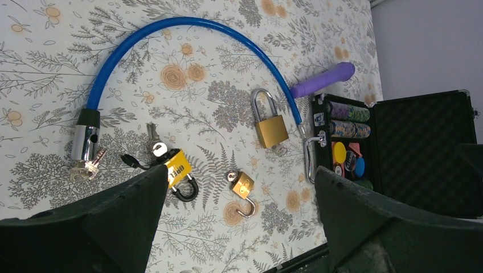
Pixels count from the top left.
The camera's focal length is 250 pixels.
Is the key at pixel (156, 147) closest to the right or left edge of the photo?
left
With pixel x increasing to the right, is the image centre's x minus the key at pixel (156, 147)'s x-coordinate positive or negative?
positive
